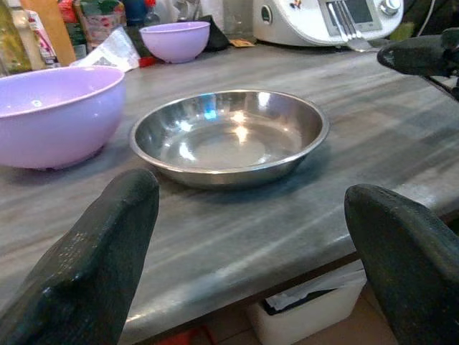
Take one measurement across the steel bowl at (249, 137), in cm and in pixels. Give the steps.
True size ≈ 14.8 cm
Endpoints: (130, 141), (326, 136)
Apparent size = √((326 - 130)² + (141 - 136)²) = 196 px
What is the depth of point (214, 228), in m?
0.183
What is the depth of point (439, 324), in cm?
6.0
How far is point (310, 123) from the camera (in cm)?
25.1
